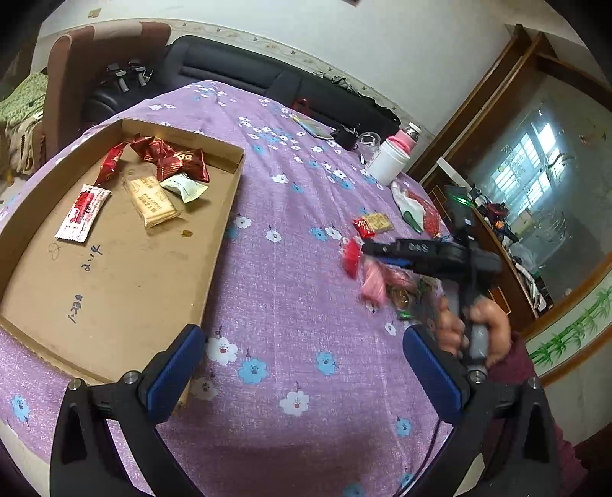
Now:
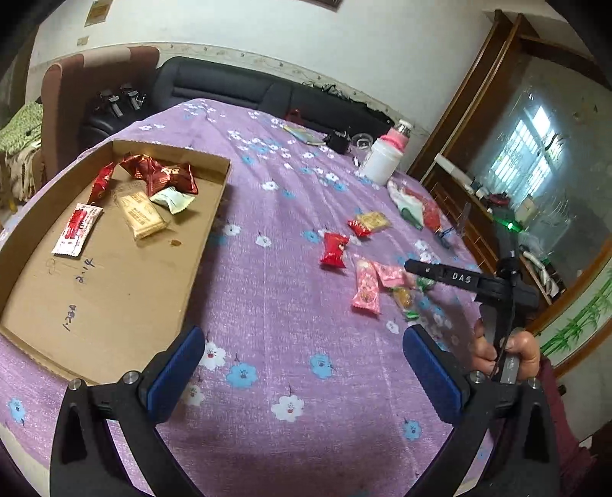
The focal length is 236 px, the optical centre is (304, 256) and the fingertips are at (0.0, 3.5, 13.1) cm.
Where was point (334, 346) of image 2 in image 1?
[337, 345]
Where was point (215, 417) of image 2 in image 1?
[227, 412]
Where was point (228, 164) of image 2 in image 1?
[242, 154]
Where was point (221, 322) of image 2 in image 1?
[233, 318]
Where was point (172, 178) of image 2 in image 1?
[184, 164]
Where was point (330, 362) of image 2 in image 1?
[334, 360]
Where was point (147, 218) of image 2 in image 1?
[159, 206]
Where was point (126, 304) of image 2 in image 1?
[135, 296]
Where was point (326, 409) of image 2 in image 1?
[328, 405]
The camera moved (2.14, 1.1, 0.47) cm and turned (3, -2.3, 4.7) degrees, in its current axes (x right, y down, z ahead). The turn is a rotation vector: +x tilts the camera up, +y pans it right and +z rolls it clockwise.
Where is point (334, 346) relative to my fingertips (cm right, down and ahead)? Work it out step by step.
Match in image 1: (337, 345)
Lens distortion: too large to triangulate
Depth ≈ 21.0 cm
Right of the camera ≈ 2.8 cm
Down from the camera ≈ 8.5 cm
Offset = (right, down, depth) − fingertips = (2.8, 8.5, 21.0) − (0.0, 3.5, 13.1) = (2.8, 5.0, 7.9) cm
Between the fingers? no
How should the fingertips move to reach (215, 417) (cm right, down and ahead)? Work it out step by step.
Match in image 1: (227, 412)
Lens distortion: too large to triangulate
Depth ≈ 12.6 cm
Right of the camera ≈ -6.1 cm
Down from the camera ≈ 11.1 cm
Offset = (right, down, depth) − fingertips = (-6.1, 11.1, 12.6) − (0.0, 3.5, 13.1) = (-6.1, 7.6, -0.5) cm
Between the fingers? no
